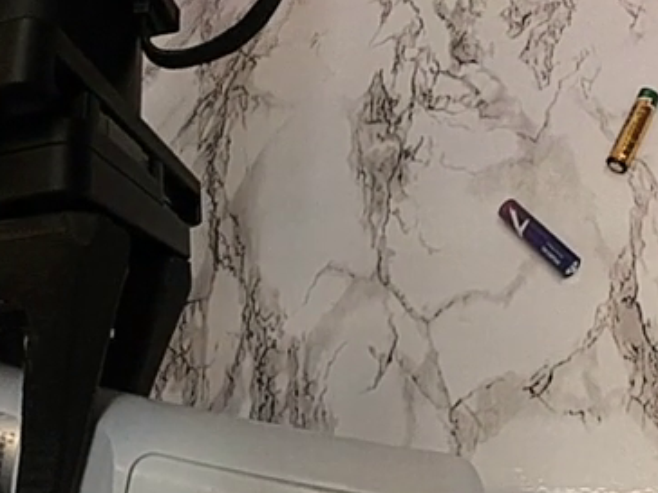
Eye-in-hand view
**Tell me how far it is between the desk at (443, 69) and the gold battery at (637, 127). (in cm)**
About 11.6cm.

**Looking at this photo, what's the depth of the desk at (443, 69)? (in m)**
About 0.322m.

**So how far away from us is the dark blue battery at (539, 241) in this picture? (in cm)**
About 24.3cm.

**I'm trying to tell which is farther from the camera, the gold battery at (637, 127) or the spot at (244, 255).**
The spot at (244, 255).

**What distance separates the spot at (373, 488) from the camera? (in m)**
About 0.113m.

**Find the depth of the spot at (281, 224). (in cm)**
About 33.3cm.

